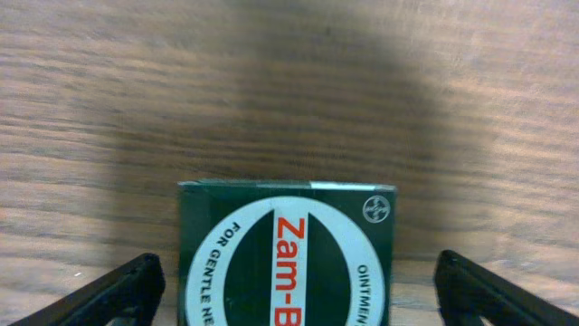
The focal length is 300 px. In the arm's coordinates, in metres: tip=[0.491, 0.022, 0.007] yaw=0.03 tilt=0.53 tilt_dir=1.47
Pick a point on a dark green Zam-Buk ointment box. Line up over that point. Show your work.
Dark green Zam-Buk ointment box: at (286, 262)
Going straight down, the gripper lands at: (288, 267)
Offset right in the picture: about -0.002 m
Offset up in the picture: about 0.006 m
Picture right, in the arm's axes = (cos(yaw), sin(yaw)) = (cos(0.03), sin(0.03)) = (1.000, 0.030)
Picture up, in the arm's axes = (-sin(yaw), cos(yaw)) = (-0.030, 1.000)
Move = offset right * picture right + offset up * picture up = -0.002 * (1.000, 0.030) + 0.006 * (-0.030, 1.000) = (-0.002, 0.006) m
Goal = tip + move = (0.491, 0.022) + (-0.002, 0.006) = (0.489, 0.028) m
Length of the move = sqrt((-0.002)^2 + 0.006^2) = 0.006 m
Lined up already (within 0.02 m)? 0.006 < 0.02, so yes
